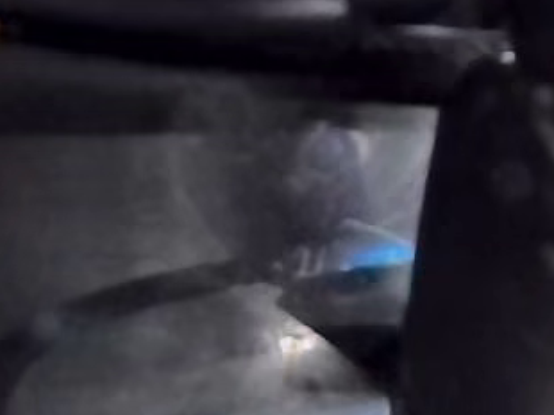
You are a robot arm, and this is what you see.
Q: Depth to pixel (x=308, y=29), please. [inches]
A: 2.3 inches.
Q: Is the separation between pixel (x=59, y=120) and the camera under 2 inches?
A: No.
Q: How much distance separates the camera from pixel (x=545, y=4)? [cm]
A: 5.0 centimeters.
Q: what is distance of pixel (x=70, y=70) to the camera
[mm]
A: 66 millimeters.
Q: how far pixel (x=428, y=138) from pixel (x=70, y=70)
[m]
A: 0.047 meters.
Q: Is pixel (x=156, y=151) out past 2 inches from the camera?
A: Yes.
